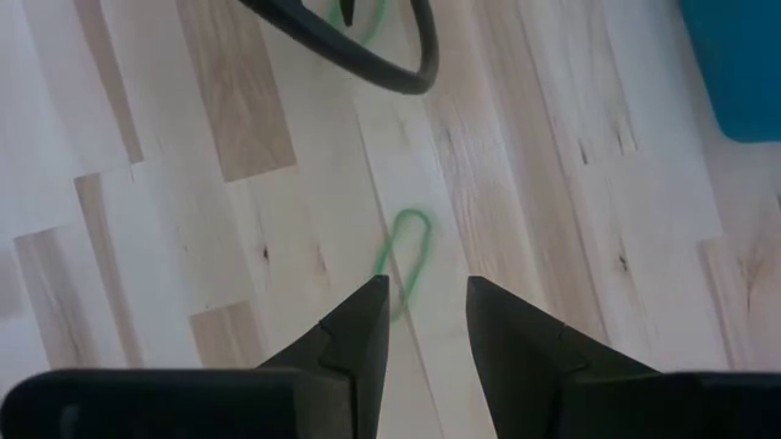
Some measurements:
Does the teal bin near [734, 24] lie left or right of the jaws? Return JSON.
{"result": "right"}
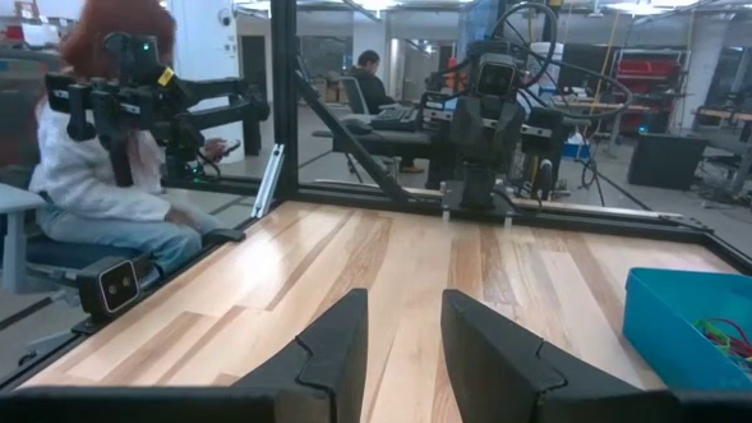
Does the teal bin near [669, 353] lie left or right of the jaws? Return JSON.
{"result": "right"}
